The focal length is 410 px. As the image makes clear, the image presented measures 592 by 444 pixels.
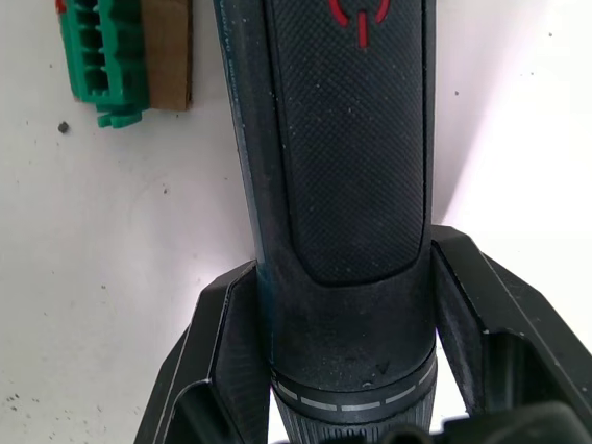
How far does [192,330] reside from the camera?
0.072 meters

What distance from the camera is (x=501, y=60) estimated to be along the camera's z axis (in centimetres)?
8.6

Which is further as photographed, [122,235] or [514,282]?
[122,235]

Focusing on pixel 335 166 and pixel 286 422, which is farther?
pixel 286 422

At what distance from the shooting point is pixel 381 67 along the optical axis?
63 millimetres

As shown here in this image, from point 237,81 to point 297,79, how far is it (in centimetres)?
1.0

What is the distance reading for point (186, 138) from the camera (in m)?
0.092

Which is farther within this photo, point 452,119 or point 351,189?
point 452,119

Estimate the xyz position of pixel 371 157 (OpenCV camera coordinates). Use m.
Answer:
(0.012, -0.010, 0.067)

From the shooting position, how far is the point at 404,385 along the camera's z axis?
0.082 meters

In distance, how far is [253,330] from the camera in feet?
0.272

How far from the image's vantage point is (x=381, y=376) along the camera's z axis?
80mm

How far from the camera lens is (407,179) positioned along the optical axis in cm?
7.0

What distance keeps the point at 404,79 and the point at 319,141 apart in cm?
1.7

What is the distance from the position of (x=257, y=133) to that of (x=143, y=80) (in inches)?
1.33

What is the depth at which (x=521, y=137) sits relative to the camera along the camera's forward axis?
9.3 cm

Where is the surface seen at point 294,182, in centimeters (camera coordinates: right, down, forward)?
(0.0, -0.6, 6.8)

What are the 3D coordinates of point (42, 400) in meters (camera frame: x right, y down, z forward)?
(-0.081, 0.057, 0.130)

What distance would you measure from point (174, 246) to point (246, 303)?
0.033 m

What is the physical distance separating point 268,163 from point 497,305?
0.043m

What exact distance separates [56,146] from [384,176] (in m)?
0.075
